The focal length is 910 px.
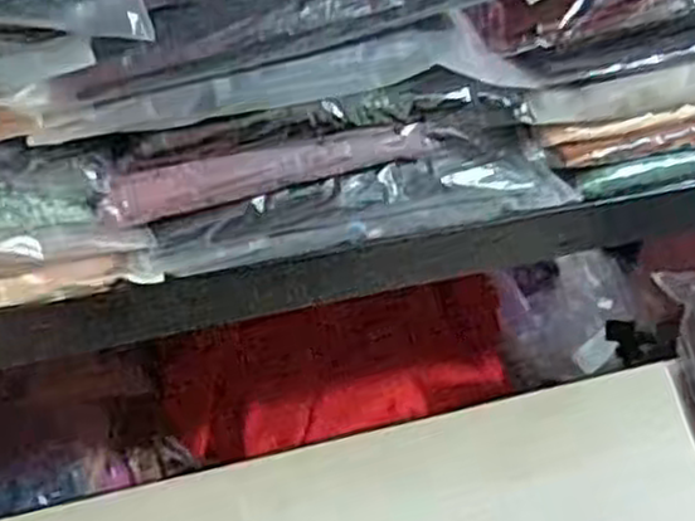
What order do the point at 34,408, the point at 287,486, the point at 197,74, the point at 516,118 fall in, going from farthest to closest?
1. the point at 34,408
2. the point at 287,486
3. the point at 516,118
4. the point at 197,74

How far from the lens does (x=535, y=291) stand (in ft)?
4.035

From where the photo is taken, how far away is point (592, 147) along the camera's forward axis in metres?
0.578

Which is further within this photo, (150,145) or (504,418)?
(504,418)

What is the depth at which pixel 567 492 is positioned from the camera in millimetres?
697

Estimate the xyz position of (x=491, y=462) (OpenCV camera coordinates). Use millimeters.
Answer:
(115, 160, 720)

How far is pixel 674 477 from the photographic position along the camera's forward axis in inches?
27.20

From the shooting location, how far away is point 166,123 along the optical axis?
19.81 inches

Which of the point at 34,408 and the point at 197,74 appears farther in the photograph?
the point at 34,408

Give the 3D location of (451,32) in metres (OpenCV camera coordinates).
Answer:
(0.063, -0.139, 0.547)

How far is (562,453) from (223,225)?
0.342 metres

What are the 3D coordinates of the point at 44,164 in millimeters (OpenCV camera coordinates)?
(-165, -53, 518)

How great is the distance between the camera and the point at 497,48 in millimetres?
558

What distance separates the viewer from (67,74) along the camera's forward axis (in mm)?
477

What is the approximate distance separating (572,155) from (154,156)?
260 mm

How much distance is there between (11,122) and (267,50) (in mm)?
135

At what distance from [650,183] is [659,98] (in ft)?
0.202

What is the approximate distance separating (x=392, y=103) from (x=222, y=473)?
1.129ft

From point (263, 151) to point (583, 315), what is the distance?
80.7 centimetres

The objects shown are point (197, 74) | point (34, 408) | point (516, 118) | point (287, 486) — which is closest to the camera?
point (197, 74)

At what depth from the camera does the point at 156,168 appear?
52.2 centimetres

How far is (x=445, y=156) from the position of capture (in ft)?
1.828
